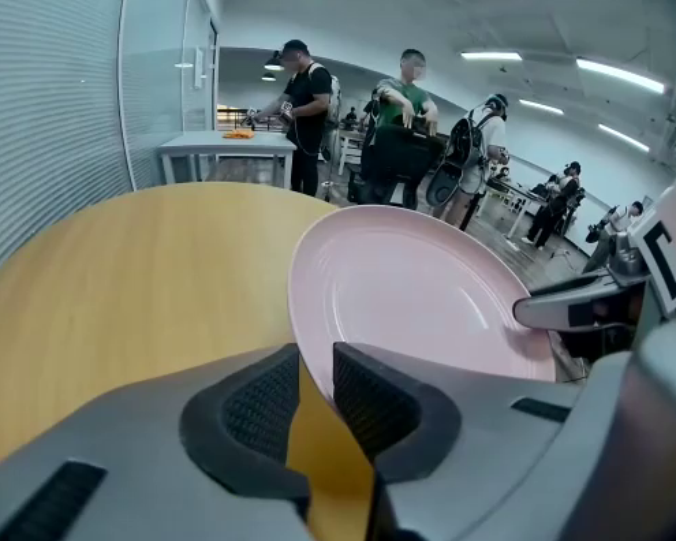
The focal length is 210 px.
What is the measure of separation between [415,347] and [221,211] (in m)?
0.515

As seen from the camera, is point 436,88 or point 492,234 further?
point 436,88

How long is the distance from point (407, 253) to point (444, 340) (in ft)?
0.280

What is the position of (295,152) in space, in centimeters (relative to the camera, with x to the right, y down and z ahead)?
(-38.1, -110.1, 170.5)

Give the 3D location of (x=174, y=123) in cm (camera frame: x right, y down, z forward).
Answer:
(-141.8, -126.4, 119.8)

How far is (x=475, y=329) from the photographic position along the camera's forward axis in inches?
6.75

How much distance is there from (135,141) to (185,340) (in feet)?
4.463

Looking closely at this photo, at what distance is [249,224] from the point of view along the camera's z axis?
441mm

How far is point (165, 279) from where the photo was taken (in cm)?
27.4

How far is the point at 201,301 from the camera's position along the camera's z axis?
0.267m

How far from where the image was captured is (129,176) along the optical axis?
2.382ft

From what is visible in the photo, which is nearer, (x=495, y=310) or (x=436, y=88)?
(x=495, y=310)

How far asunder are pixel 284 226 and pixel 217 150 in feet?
4.116

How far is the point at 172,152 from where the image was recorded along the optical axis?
106.0cm

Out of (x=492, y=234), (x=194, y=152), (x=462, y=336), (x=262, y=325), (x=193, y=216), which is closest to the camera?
(x=462, y=336)

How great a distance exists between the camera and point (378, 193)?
5.026 ft

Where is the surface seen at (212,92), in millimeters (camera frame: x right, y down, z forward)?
(-2177, -3138, 2449)

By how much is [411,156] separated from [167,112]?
1.954 metres

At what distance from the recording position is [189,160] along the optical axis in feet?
5.643

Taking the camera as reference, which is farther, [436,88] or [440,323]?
[436,88]

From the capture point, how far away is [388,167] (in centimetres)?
136.8

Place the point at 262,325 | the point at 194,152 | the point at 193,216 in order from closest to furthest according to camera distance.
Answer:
the point at 262,325, the point at 193,216, the point at 194,152

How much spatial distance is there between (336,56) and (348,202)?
3762mm
